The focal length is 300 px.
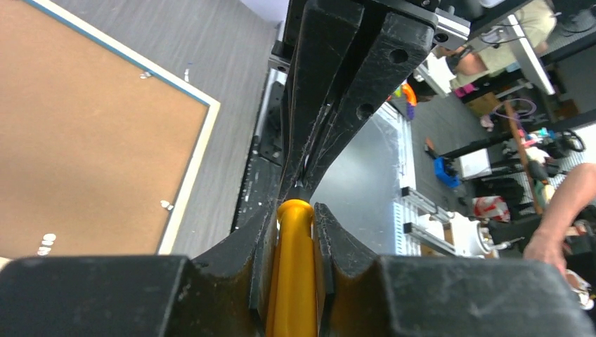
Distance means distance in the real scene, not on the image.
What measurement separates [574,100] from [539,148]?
1.385 meters

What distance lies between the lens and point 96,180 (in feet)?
1.269

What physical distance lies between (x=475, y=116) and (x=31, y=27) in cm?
545.9

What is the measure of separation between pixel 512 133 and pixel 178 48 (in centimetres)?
284.4

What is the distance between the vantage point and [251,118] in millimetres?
610

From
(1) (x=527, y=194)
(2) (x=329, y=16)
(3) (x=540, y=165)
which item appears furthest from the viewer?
(1) (x=527, y=194)

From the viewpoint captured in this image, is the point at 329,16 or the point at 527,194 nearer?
the point at 329,16

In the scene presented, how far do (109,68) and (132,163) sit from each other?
0.493ft

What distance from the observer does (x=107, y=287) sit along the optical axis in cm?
3.2

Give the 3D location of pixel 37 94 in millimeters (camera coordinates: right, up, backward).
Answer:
(-325, 95, -375)

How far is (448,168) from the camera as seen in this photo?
3190 millimetres

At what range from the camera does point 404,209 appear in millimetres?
883

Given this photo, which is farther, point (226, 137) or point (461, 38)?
point (226, 137)

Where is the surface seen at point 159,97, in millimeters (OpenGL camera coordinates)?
(-221, 117, -483)

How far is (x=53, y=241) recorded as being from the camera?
340 mm

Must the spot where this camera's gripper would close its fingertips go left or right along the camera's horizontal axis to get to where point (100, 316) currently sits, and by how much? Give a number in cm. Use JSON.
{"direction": "left", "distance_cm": 1.7}

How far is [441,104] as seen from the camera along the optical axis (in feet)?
12.846

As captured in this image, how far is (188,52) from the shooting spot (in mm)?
558

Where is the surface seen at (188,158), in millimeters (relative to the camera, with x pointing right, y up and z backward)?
(-174, 19, -482)

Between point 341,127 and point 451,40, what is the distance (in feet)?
0.205

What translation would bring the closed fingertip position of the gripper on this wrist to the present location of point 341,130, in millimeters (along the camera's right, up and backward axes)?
(25, 38, -9)

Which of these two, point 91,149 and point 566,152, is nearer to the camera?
point 91,149

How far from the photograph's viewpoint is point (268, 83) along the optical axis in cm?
67.4

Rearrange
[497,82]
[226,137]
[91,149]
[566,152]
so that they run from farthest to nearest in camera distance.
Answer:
[497,82], [566,152], [226,137], [91,149]

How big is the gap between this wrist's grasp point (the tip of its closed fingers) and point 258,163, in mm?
443

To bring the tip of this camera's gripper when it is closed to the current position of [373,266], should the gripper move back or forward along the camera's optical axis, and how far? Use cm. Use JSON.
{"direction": "back", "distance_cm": 11.5}

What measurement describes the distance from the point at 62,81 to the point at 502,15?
1.931ft
